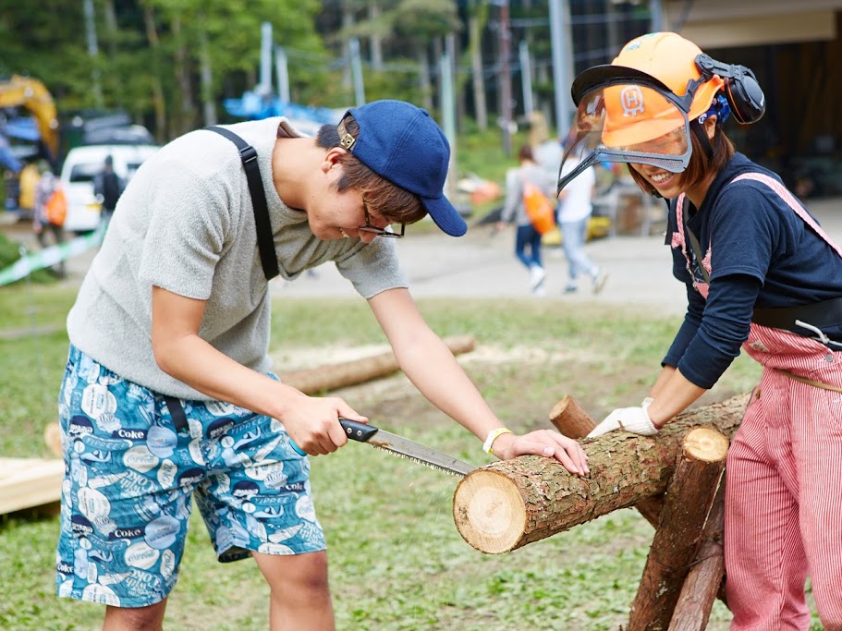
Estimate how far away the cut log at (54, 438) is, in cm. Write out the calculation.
Edges: (52, 422), (56, 457)
Actual span ≈ 21.1 cm
Apparent span = √((56 - 52)² + (457 - 422)²) = 35 px
Focal length ≈ 1100 px
Distance = focal length · actual span / apparent span = 1100 · 21.1 / 35 = 663.1 cm
